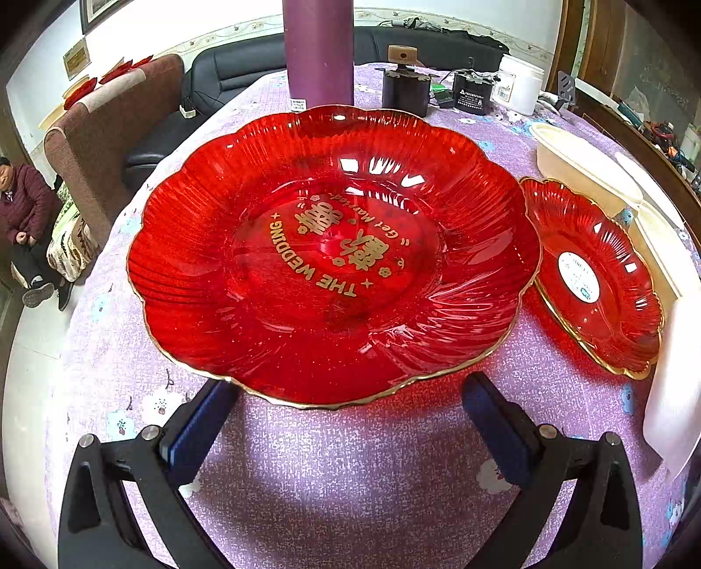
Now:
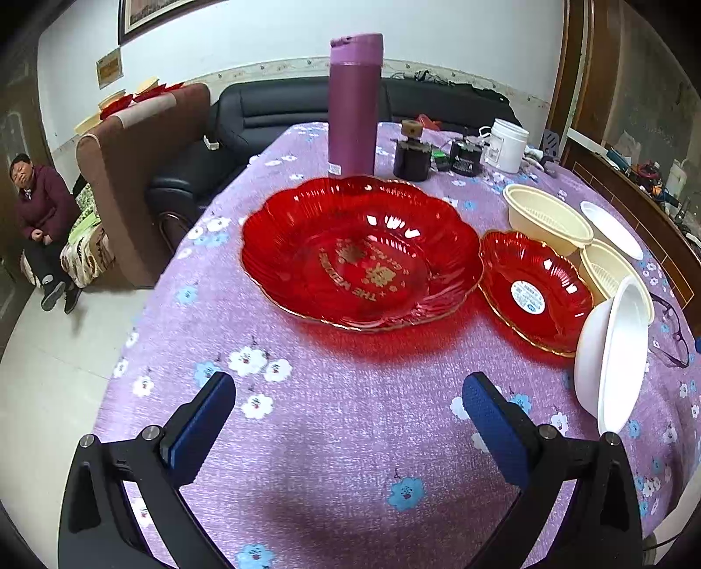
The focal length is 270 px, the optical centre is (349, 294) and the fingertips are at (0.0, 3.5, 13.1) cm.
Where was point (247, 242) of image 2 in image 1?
[152, 220]
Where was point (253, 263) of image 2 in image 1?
[158, 251]
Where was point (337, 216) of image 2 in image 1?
[297, 164]
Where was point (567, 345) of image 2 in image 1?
[630, 351]
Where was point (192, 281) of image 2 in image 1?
[108, 287]
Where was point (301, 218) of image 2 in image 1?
[241, 172]
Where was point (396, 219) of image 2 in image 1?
[387, 161]
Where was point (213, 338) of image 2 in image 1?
[123, 373]
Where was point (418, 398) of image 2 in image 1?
[426, 470]
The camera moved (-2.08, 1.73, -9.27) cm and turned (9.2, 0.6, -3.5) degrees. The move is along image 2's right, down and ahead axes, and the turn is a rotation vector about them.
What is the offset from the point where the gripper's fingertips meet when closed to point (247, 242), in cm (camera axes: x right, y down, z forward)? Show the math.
Match in image 1: (152, 220)
Lens distortion: too large to triangulate
Depth ~ 20.7 cm
Right of the camera ~ -8.4 cm
Down from the camera ~ -4.3 cm
From the fingertips = (right, down, depth) - fingertips = (-8.4, -4.3, 20.7) - (0.0, 3.5, 13.1) = (-8.4, -7.8, 7.6) cm
Is that point where the fingertips would close? no
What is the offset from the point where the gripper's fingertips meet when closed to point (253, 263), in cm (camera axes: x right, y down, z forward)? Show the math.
Match in image 1: (158, 251)
Lens distortion: too large to triangulate
Depth ~ 20.0 cm
Right of the camera ~ -7.5 cm
Down from the camera ~ -2.5 cm
From the fingertips = (right, down, depth) - fingertips = (-7.5, -2.5, 20.0) - (0.0, 3.5, 13.1) = (-7.5, -6.0, 6.9) cm
Is that point where the fingertips would close? no
